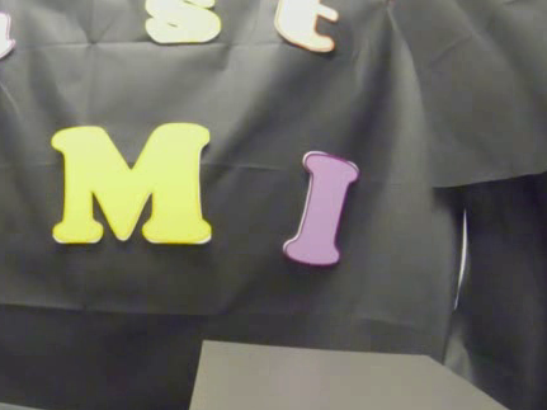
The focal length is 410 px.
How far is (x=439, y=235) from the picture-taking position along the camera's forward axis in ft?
3.19

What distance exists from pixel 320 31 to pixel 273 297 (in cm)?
81.3

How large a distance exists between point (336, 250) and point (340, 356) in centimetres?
39.4

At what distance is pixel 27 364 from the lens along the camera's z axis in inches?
30.40

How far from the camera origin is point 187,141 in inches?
35.83

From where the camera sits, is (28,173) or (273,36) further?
(273,36)

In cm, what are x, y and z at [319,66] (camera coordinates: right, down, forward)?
(15.1, -41.5, 101.0)

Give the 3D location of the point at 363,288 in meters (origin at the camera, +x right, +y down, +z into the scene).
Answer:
(0.222, 0.209, 0.947)

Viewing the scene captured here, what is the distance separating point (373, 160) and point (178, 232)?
0.52 metres

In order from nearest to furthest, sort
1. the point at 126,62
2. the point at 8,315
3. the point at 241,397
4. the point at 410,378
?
the point at 241,397 → the point at 410,378 → the point at 8,315 → the point at 126,62

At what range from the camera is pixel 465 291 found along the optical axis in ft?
3.01

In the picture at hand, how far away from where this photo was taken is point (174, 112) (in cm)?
92.0

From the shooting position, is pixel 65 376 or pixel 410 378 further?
pixel 65 376

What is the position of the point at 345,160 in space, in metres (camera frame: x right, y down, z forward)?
(0.181, -0.128, 0.981)

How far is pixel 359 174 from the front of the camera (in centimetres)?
98.2

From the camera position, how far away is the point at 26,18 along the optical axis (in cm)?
88.0

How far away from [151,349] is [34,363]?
0.30m

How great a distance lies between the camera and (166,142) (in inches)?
35.46

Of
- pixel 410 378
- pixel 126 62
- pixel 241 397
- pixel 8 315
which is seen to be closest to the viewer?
pixel 241 397

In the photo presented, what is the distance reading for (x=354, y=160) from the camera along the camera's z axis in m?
0.99

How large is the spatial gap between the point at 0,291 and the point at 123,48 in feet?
2.51

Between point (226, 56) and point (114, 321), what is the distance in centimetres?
79.7

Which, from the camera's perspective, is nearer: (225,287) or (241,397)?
(241,397)
